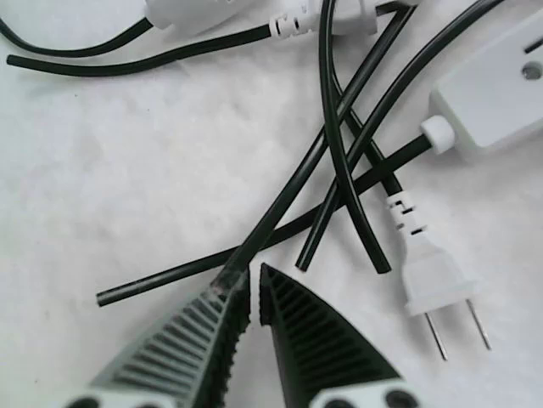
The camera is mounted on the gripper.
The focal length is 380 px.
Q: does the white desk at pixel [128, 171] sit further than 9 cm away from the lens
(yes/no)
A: Yes.
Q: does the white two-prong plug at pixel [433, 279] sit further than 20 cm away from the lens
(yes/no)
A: No.
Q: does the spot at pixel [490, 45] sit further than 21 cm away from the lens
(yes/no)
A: No.
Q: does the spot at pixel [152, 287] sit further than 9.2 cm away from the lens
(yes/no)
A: Yes.
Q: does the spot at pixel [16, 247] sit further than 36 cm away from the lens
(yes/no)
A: No.
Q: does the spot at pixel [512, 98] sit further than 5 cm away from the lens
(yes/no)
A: Yes.
